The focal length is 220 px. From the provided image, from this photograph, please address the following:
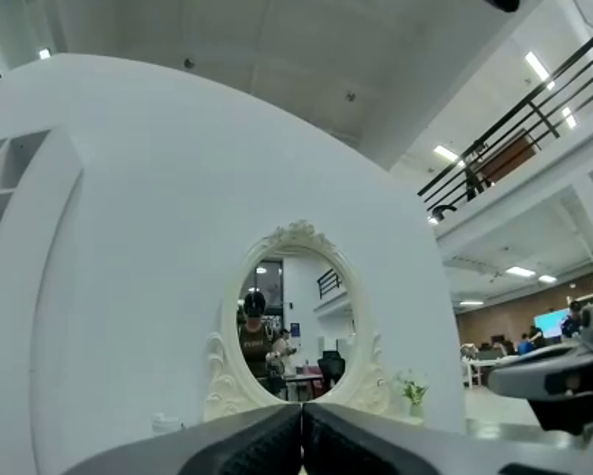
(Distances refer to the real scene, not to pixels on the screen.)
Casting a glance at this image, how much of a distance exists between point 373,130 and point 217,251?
535.8 centimetres

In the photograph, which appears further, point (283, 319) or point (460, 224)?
point (460, 224)

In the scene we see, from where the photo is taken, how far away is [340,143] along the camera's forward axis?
138.2 centimetres

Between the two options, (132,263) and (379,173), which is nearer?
(132,263)

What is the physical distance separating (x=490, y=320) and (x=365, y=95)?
20.608 feet

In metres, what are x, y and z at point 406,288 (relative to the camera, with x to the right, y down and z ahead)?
(0.517, 0.221, 0.952)

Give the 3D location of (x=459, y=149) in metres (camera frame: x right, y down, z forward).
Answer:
(3.841, -2.298, 4.678)

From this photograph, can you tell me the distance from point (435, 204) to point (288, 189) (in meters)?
3.43

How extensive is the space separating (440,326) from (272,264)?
0.87m

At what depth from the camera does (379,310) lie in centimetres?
84.0

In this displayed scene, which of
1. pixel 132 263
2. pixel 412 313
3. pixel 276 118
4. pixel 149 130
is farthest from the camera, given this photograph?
pixel 276 118

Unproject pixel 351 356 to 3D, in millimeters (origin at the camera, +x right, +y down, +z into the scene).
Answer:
(208, 431, 720)

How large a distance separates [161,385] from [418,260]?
125.0 centimetres

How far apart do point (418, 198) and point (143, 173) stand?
154.8 cm

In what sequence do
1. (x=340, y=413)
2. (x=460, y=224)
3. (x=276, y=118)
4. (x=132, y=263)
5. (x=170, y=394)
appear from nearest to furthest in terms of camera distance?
(x=340, y=413) → (x=170, y=394) → (x=132, y=263) → (x=276, y=118) → (x=460, y=224)

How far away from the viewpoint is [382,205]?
3.932 feet

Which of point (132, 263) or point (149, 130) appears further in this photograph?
point (149, 130)

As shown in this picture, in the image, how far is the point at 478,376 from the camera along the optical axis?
11.711 ft

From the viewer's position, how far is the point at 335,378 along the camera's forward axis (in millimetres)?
667

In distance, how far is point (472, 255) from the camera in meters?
3.35

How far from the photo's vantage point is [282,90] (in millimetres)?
4559

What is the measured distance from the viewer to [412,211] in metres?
1.29

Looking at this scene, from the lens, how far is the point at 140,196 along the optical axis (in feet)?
2.63
